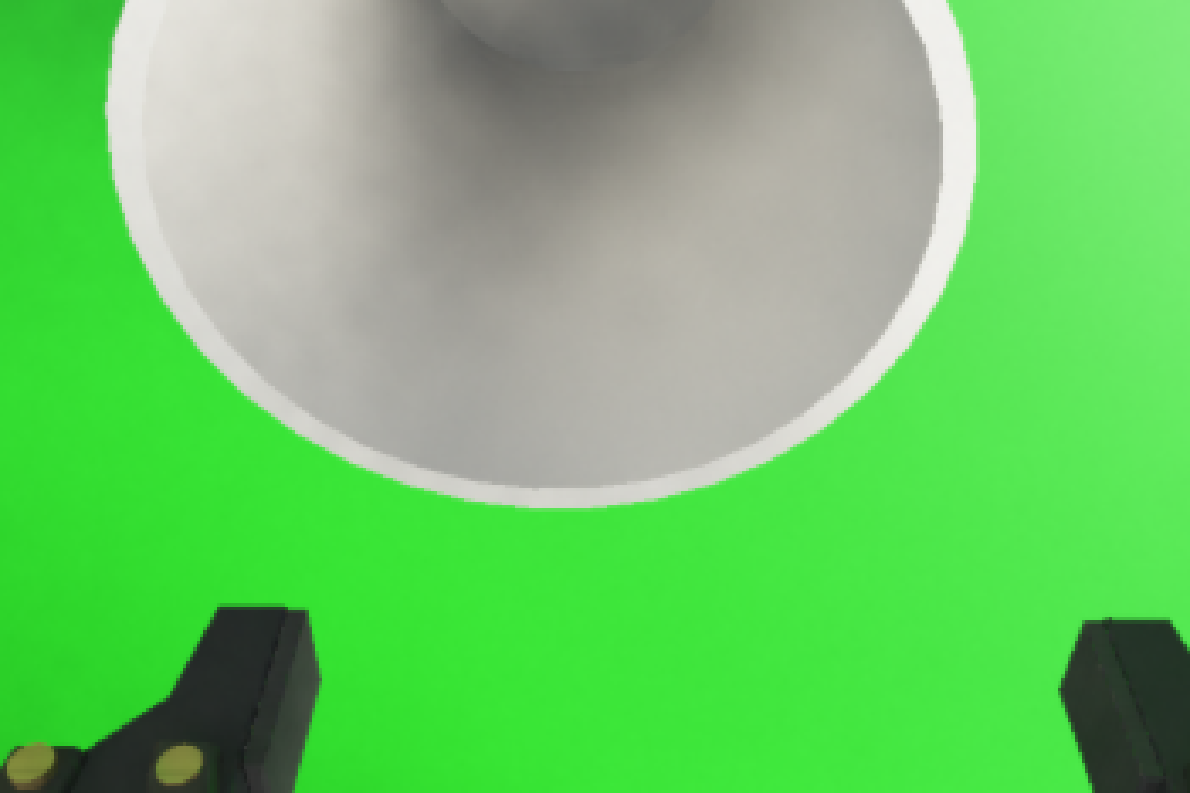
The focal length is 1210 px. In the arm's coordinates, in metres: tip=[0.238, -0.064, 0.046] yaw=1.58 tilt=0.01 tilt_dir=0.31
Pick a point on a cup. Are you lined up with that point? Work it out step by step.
Cup: pixel (544, 120)
Spot straight below the gripper: (671, 249)
Offset right in the picture ≈ -0.021 m
Offset up in the picture ≈ 0.034 m
Picture right, in the arm's axes = (cos(yaw), sin(yaw)) = (cos(1.58), sin(1.58)) = (-0.009, 1.000)
Picture up, in the arm's axes = (-sin(yaw), cos(yaw)) = (-1.000, -0.009)
Move = offset right · picture right + offset up · picture up = -0.021 · (-0.009, 1.000) + 0.034 · (-1.000, -0.009) = (-0.034, -0.021) m
Goal = tip + move = (0.238, -0.064) + (-0.034, -0.021) = (0.204, -0.085) m
Length of the move = √((-0.034)² + (-0.021)²) = 0.040 m
Lined up (within 0.02 m)? 0.040 ≥ 0.02, so no
